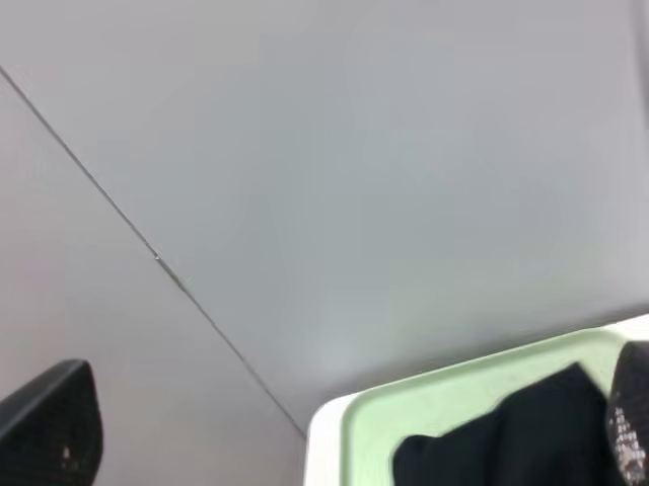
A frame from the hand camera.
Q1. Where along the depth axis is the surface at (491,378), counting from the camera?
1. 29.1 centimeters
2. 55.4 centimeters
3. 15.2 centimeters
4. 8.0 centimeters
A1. 2.

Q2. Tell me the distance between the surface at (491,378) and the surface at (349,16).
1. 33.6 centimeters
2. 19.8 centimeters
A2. 1.

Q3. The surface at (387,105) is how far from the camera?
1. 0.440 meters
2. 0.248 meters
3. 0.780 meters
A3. 1.

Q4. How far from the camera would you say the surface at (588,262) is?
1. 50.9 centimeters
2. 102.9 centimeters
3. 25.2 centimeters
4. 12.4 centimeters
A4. 1.

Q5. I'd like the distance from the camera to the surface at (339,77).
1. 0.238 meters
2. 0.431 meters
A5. 2.

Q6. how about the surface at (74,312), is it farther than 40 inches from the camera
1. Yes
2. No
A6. 2.

